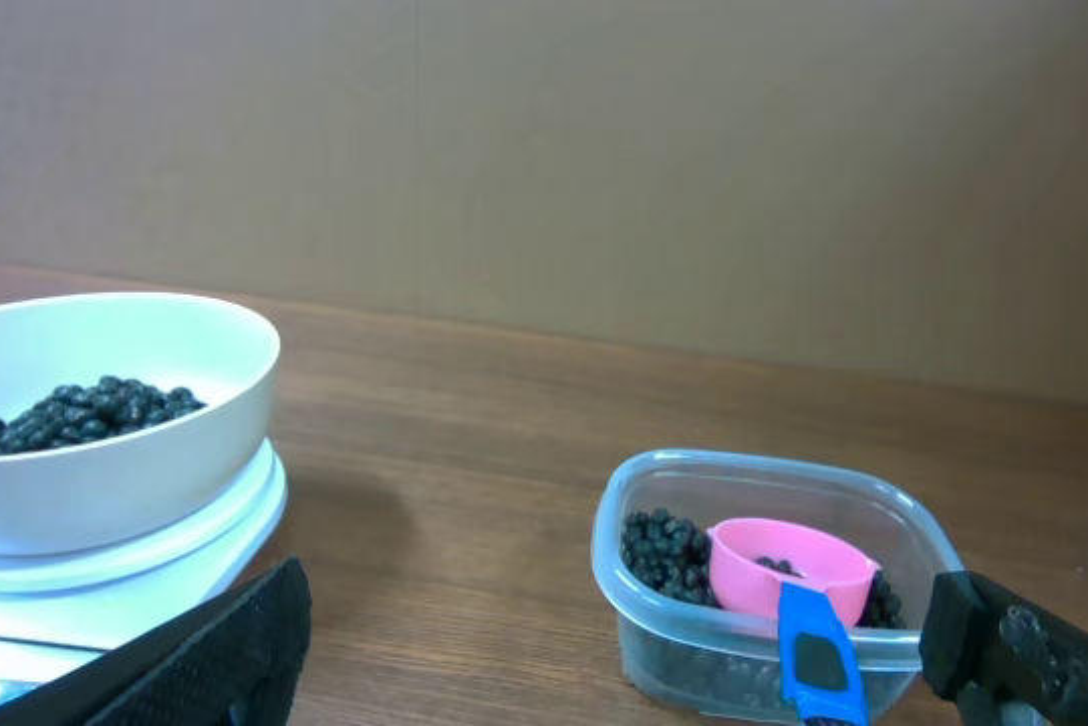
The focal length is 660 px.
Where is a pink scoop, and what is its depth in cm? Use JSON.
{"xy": [817, 553], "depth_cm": 32.6}
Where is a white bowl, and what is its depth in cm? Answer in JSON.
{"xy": [81, 497], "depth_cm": 25.1}
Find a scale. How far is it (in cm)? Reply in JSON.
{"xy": [81, 601], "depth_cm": 27.2}
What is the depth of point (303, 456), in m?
0.419
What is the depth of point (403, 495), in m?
0.396
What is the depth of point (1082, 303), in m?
0.598
